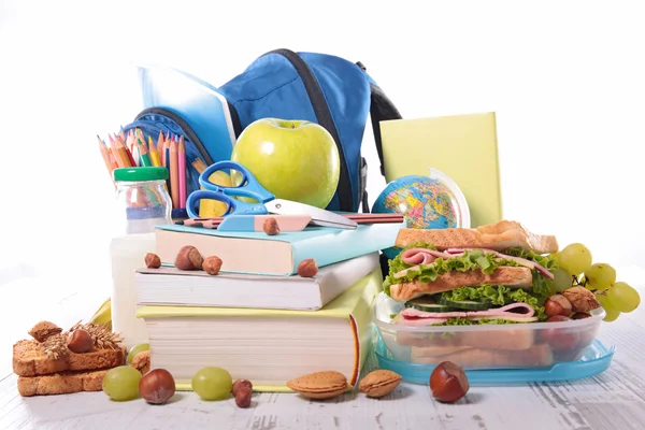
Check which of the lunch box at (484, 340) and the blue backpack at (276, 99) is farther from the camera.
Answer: the blue backpack
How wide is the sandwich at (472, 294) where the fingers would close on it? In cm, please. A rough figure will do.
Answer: approx. 12 cm
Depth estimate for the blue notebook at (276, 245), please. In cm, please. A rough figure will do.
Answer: approx. 82 cm
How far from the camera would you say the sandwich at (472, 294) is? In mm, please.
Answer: approx. 826 mm
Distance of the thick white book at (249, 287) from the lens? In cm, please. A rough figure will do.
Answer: approx. 83 cm
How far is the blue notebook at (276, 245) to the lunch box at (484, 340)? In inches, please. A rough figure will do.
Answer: approx. 7 in
